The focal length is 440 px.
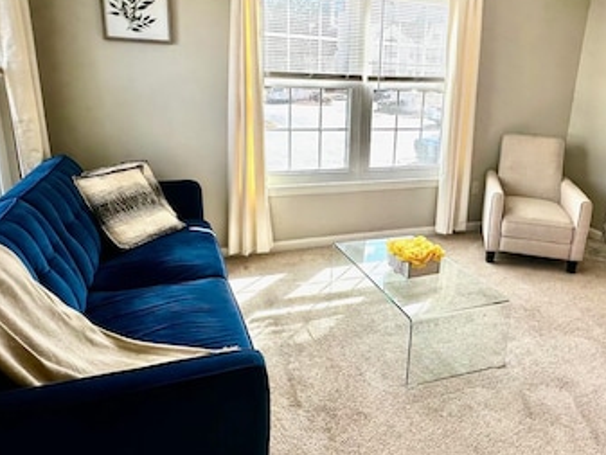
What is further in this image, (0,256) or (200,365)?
(0,256)

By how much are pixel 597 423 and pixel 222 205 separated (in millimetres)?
2545

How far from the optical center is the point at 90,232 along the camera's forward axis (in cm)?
225

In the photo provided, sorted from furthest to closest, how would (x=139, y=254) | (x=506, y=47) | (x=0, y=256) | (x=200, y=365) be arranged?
(x=506, y=47)
(x=139, y=254)
(x=0, y=256)
(x=200, y=365)

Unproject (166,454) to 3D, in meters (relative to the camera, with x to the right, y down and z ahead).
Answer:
(-0.31, 0.53, 1.13)

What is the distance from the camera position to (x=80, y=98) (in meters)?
2.86

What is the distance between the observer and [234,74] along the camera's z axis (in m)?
2.89

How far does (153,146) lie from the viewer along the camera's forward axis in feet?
10.00

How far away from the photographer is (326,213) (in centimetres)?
351

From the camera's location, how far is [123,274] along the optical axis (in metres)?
2.13

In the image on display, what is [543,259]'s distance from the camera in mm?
3290

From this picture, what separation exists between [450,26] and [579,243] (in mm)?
1889

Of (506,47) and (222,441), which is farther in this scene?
(506,47)

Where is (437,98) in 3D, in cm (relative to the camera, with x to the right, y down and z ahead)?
(113, -107, 348)

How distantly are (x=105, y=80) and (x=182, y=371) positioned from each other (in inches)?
92.0

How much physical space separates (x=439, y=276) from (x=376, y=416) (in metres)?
0.88

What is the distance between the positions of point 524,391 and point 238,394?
1433mm

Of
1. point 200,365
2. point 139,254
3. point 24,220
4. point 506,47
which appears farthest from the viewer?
point 506,47

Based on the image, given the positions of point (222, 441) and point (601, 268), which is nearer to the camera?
point (222, 441)

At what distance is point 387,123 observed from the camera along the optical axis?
11.3ft

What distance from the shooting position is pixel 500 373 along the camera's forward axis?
2.05m

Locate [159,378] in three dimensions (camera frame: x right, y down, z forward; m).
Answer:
(-0.32, 0.34, 1.10)

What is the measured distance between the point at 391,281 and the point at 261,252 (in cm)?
129
